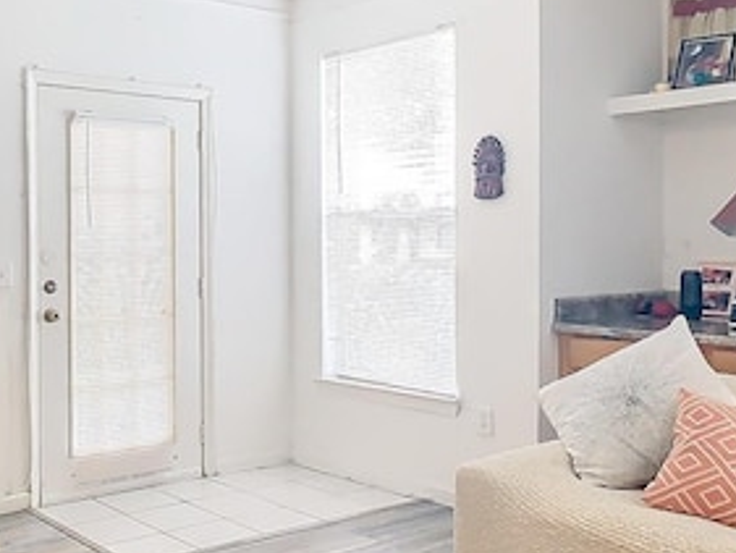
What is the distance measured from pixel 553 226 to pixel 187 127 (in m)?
1.87

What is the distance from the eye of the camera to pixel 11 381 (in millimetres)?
4279

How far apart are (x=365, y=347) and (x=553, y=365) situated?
1.07 m

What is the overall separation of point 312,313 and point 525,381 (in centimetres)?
139

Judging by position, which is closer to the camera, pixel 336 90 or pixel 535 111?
pixel 535 111

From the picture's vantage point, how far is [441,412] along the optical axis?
4675 millimetres

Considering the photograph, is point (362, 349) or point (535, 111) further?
point (362, 349)

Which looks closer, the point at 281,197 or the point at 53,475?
the point at 53,475

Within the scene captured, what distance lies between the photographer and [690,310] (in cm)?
445

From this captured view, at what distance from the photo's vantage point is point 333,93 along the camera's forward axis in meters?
5.19

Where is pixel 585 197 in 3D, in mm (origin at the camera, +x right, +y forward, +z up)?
(930, 4505, 344)

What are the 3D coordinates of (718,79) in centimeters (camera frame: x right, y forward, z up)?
(151, 459, 86)

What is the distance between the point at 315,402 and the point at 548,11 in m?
2.30

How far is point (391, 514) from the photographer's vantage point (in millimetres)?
4474

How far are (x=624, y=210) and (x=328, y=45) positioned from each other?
5.57 feet

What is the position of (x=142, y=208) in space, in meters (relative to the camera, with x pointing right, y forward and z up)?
(-1.11, 4.75, 0.34)

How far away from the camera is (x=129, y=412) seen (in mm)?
4718

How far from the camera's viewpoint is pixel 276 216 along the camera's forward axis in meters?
5.34

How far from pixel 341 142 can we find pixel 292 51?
64 cm

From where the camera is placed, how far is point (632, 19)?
4.73m

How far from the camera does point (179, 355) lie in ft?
16.1
